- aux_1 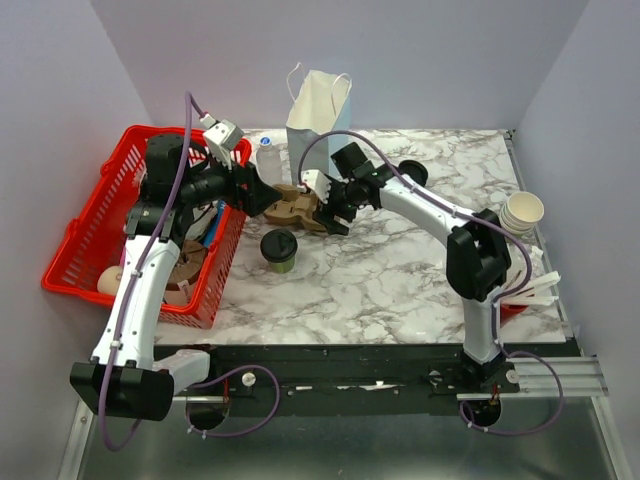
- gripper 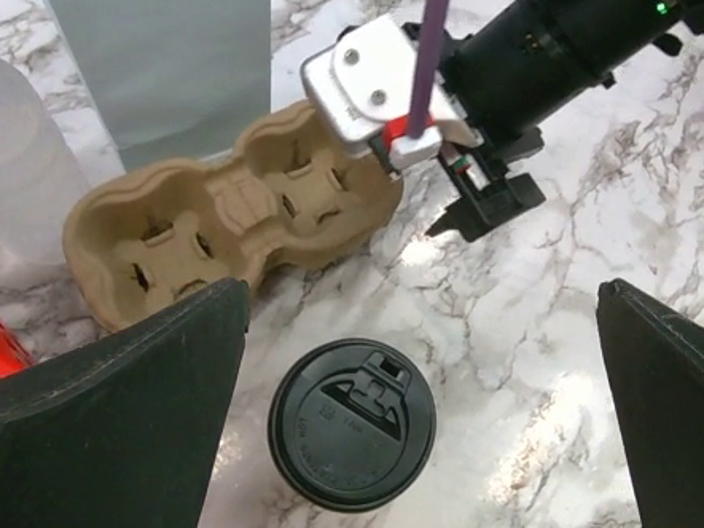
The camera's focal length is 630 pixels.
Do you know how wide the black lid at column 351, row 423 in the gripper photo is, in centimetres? 8.8 cm
